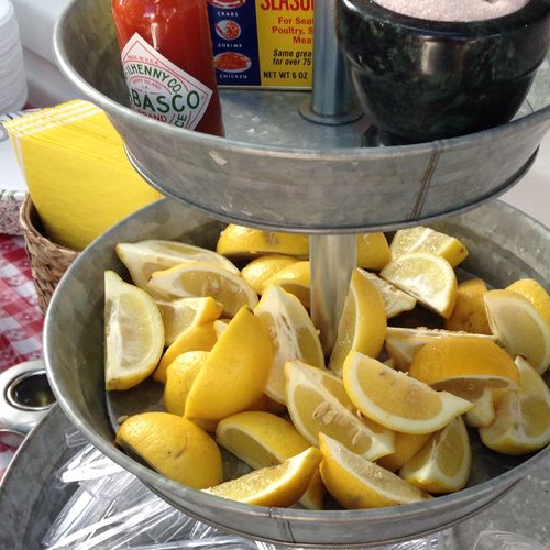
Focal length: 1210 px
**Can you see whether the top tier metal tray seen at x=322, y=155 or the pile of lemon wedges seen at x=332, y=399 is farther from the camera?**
pile of lemon wedges

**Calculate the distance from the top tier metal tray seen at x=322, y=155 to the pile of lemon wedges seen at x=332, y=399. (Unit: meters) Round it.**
0.19

